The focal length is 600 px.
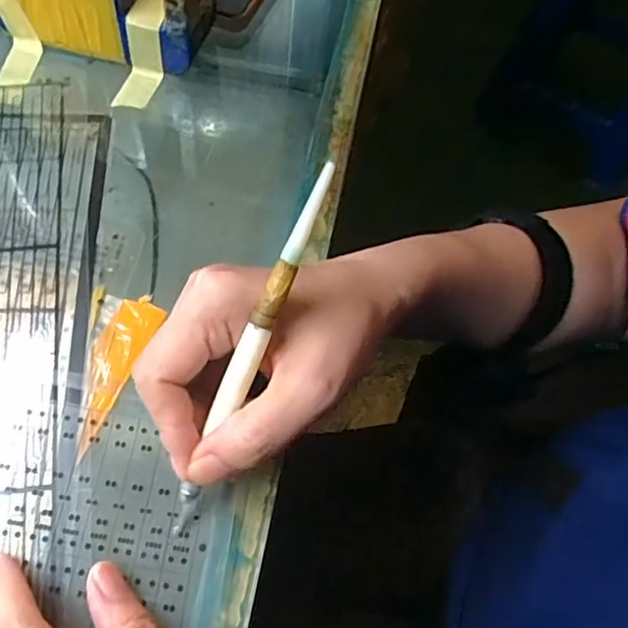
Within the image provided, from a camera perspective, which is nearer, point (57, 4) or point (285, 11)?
point (57, 4)

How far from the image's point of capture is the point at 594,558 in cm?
38.2

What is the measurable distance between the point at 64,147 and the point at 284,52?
354 mm

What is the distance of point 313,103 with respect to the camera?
62.1 centimetres

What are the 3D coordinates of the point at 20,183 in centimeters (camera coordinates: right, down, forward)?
(-15.7, -7.0, 30.8)

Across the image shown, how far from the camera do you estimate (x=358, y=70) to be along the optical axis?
1.274 ft

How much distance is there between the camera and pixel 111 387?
256mm

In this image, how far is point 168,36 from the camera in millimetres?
342

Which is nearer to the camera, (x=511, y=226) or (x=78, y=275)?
(x=78, y=275)

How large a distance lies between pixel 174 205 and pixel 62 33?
7.61 inches

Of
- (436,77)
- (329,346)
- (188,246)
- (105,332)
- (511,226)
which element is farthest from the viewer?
(436,77)

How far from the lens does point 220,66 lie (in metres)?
0.626

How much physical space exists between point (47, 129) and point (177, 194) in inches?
7.88

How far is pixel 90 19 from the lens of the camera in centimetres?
34.5

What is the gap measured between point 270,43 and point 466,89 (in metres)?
0.966

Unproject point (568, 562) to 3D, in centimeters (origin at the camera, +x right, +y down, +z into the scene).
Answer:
(15.9, 15.7, 38.5)

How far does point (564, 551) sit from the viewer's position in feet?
1.274

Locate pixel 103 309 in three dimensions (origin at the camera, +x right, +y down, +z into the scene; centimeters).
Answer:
(-10.0, -0.2, 27.5)

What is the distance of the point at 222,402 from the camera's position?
8.60 inches

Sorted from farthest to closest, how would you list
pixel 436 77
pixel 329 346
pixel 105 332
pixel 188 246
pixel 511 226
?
pixel 436 77 → pixel 188 246 → pixel 511 226 → pixel 105 332 → pixel 329 346

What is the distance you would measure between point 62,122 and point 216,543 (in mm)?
252

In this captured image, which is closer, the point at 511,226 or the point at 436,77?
the point at 511,226

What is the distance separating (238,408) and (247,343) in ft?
0.081
